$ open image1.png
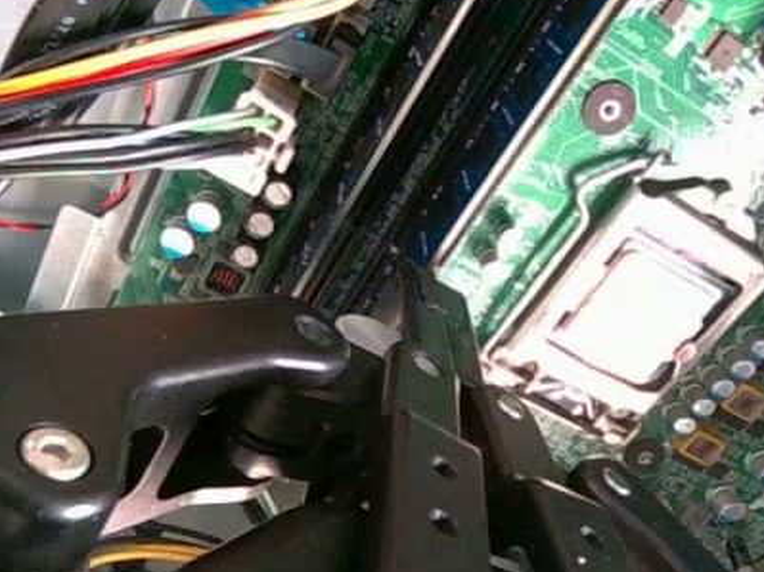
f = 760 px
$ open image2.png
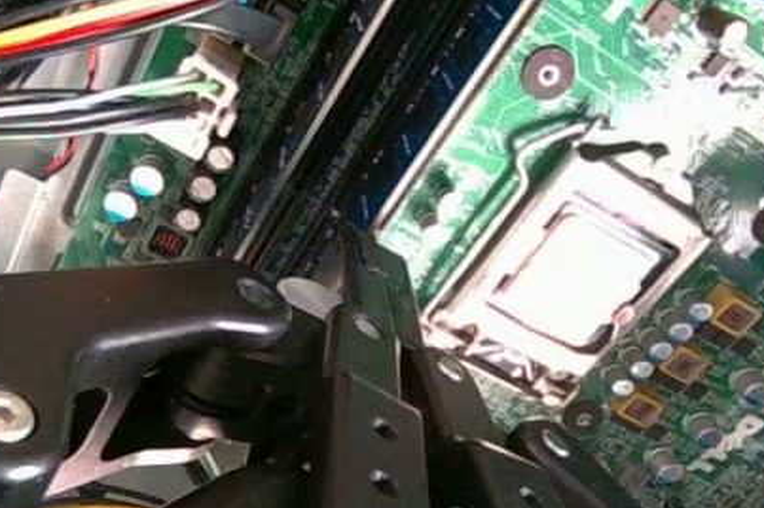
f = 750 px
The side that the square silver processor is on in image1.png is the right.
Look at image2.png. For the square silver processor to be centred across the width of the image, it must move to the left.
